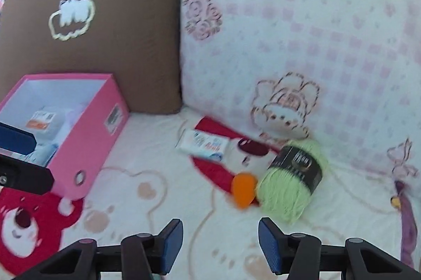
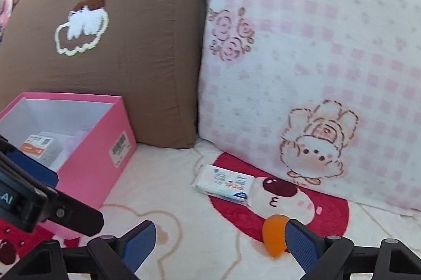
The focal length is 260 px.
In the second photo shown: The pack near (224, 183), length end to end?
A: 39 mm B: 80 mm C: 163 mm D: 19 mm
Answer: B
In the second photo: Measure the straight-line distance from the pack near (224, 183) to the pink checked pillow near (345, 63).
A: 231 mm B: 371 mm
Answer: A
